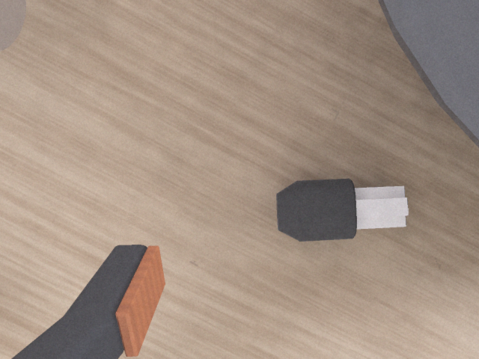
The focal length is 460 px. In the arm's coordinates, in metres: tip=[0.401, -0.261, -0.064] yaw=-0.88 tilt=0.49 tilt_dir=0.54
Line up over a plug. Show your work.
Plug: pixel (337, 209)
Spot straight below the gripper: (320, 244)
Gap right in the picture ≈ 0.003 m
Gap up in the picture ≈ 0.012 m
Picture right, in the arm's axes = (cos(yaw), sin(yaw)) = (cos(-0.88), sin(-0.88)) = (0.637, -0.771)
Picture up, in the arm's axes = (-sin(yaw), cos(yaw)) = (0.771, 0.637)
Move = gap right · picture right + gap up · picture up = 0.003 · (0.637, -0.771) + 0.012 · (0.771, 0.637) = (0.011, 0.005) m
Target = tip + move = (0.401, -0.261) + (0.011, 0.005) = (0.412, -0.256) m
Length of the move = √(0.011² + 0.005²) = 0.012 m
Lined up to begin with (within 0.02 m)? 0.012 < 0.02, so yes
